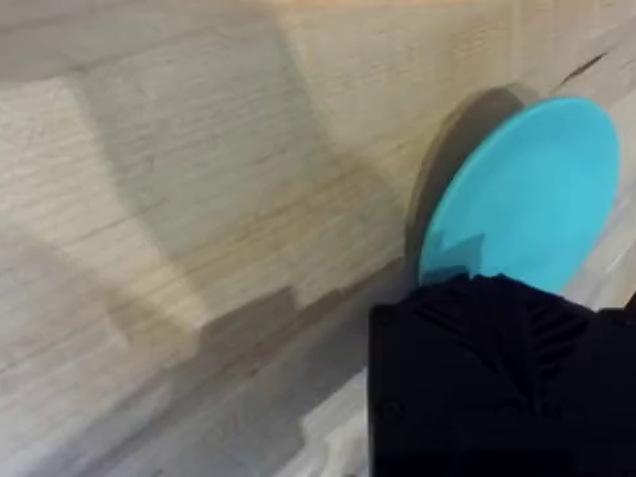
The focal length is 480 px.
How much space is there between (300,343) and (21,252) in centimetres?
8.3

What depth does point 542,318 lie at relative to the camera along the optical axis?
15.2 cm

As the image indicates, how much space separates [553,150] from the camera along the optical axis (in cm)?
18.4

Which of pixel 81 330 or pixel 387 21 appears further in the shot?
pixel 387 21

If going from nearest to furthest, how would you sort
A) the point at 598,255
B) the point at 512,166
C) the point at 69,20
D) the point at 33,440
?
the point at 69,20, the point at 33,440, the point at 512,166, the point at 598,255

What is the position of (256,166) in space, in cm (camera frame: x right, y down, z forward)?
(-1.5, -1.8, 12.2)

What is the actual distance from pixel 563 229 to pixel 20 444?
0.20m

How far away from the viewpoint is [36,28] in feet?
0.28

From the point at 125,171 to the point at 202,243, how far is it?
25 mm

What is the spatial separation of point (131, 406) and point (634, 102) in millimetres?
317

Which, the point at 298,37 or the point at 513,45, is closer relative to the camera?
the point at 298,37

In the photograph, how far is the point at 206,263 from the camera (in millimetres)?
122

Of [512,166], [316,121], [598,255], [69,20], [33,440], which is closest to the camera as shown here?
[69,20]

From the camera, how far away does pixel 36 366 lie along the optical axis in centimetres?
10.3

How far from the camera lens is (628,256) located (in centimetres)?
39.1

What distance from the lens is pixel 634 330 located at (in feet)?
0.47

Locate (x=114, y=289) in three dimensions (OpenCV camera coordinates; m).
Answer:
(-0.044, 0.011, 0.109)

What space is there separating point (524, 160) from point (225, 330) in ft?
0.41

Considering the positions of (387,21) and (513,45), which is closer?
(387,21)

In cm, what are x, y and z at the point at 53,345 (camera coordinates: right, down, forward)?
(-5.5, 2.2, 10.4)

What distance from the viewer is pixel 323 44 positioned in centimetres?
12.4

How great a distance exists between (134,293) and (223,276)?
0.02 m

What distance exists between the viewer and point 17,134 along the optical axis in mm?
88
